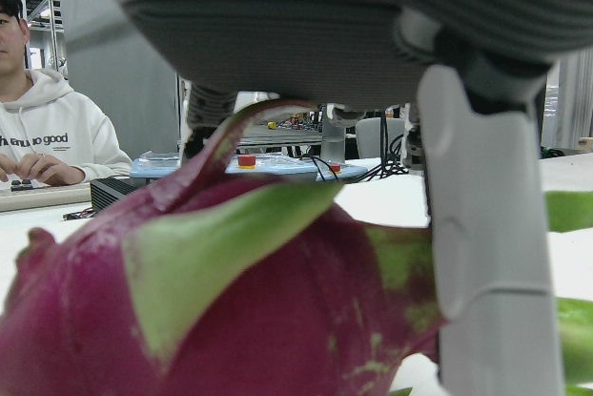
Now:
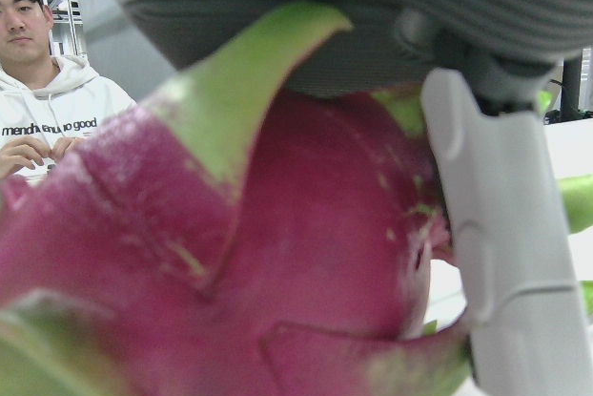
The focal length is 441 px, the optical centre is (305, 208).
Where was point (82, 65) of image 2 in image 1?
[56, 79]
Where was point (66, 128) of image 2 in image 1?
[35, 142]
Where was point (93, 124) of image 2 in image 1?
[64, 139]
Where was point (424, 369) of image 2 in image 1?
out of view
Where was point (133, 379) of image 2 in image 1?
out of view
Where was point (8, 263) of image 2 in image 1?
out of view
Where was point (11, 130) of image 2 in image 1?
out of view
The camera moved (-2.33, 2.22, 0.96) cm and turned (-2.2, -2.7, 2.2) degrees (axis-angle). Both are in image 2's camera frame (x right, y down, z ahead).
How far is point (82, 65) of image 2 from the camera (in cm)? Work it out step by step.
Same point in image 1: (56, 79)
Lens distortion: small
Corrected for the turn = (56, 79) rotated by (2.2, 2.7, -2.2) degrees = (75, 73)
Parallax in y = 73 - 65 = 8 px, too small to triangulate
Depth ~ 130.5 cm
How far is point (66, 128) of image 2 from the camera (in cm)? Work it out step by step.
Same point in image 1: (35, 142)
Lens distortion: small
Corrected for the turn = (35, 142) rotated by (2.2, 2.7, -2.2) degrees = (59, 136)
Parallax in y = 136 - 128 = 8 px, too small to triangulate
Depth ~ 120.8 cm
